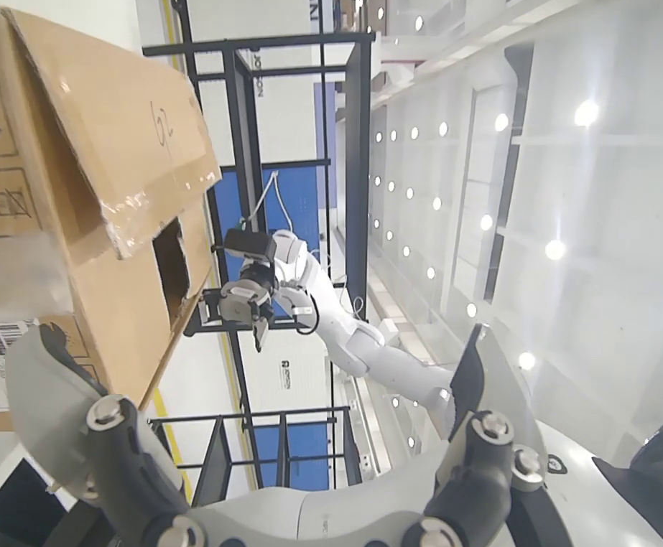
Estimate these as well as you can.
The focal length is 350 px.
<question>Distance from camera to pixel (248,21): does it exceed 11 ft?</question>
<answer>no</answer>
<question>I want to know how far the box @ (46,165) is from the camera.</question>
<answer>0.5 ft</answer>
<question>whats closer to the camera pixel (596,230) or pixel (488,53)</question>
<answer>pixel (596,230)</answer>
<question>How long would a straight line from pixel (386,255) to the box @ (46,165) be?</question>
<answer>23.9 ft</answer>
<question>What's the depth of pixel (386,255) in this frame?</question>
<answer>24.0 ft</answer>
